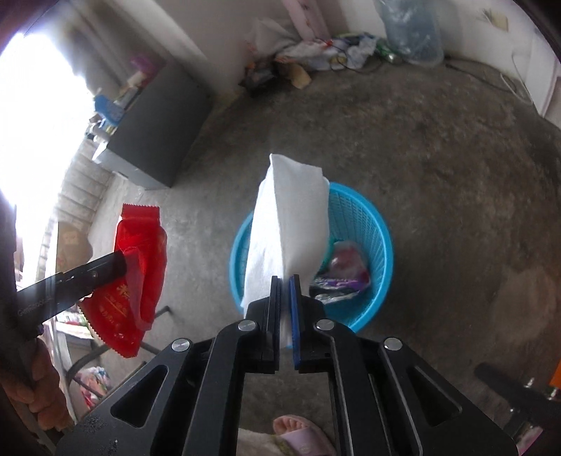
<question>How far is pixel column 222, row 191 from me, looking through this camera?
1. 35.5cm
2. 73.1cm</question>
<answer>2. 73.1cm</answer>
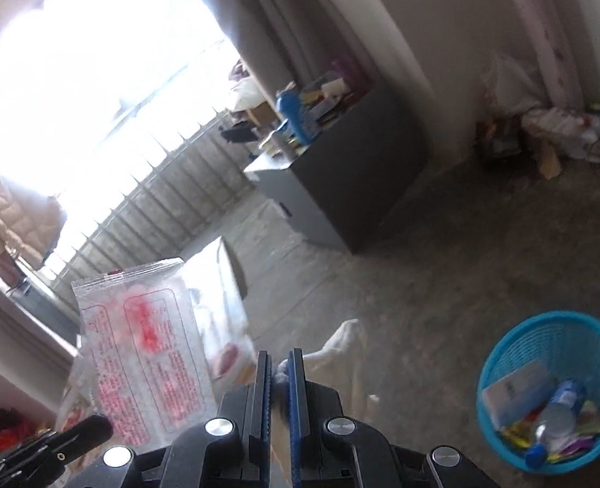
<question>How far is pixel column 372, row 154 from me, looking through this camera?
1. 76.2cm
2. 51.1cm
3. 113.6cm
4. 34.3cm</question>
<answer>3. 113.6cm</answer>
